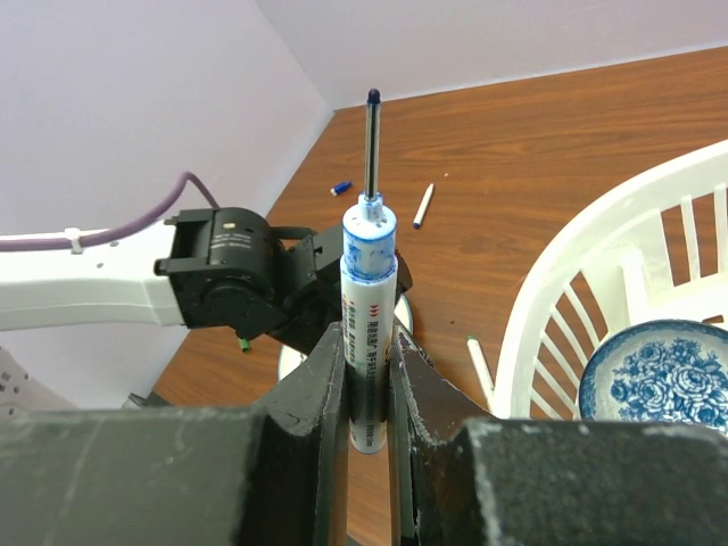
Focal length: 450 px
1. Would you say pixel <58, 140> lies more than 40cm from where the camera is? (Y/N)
Y
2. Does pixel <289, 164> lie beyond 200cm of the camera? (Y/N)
N
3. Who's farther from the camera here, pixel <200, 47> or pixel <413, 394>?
pixel <200, 47>
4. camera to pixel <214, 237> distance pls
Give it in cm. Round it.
31
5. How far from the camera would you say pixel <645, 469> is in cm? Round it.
3
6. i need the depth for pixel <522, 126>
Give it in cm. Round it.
66
